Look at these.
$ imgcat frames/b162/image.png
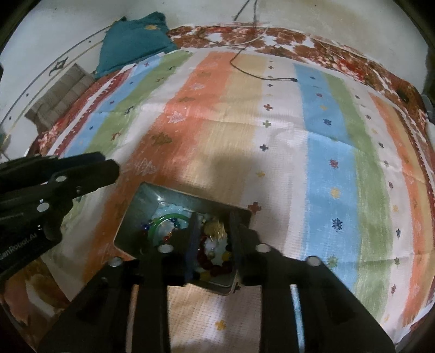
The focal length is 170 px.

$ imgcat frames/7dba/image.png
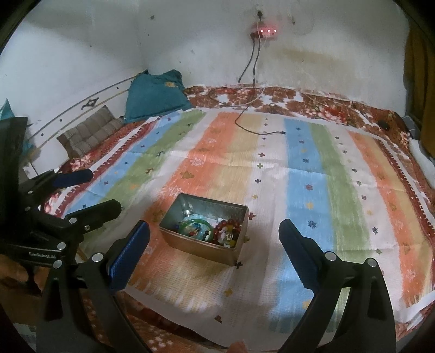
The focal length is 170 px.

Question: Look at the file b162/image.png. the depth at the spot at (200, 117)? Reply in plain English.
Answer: Roughly 32.9 centimetres.

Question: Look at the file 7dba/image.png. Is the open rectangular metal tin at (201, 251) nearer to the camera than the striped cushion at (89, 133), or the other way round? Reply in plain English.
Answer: Should be the open rectangular metal tin.

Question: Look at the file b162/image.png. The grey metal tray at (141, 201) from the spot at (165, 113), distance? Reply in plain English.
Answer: That's roughly 22.8 centimetres.

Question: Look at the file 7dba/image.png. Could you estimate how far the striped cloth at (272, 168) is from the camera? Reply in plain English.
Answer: Depth: 44.8 centimetres.

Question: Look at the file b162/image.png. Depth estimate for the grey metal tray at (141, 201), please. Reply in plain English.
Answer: The depth is 19.6 centimetres.

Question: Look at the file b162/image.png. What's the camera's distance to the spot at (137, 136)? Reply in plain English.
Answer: 31.2 centimetres.

